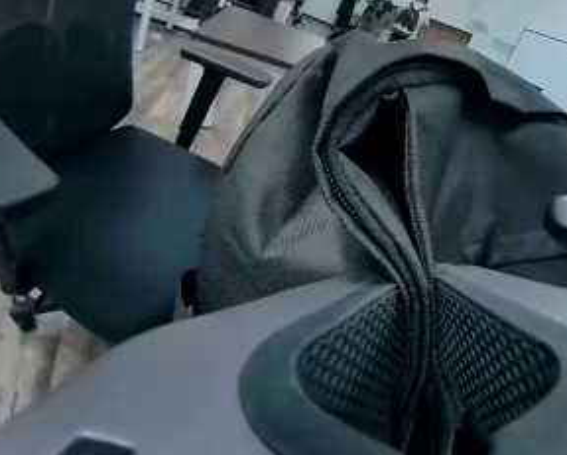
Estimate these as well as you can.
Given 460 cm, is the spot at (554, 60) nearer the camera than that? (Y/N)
Y
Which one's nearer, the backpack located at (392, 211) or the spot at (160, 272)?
backpack located at (392, 211)
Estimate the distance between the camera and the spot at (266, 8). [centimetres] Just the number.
244.0
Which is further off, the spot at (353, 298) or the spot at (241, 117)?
spot at (241, 117)
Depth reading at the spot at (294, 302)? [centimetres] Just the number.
9.6
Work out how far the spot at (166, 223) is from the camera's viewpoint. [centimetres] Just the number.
69.4
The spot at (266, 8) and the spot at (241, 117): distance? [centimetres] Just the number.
128.0
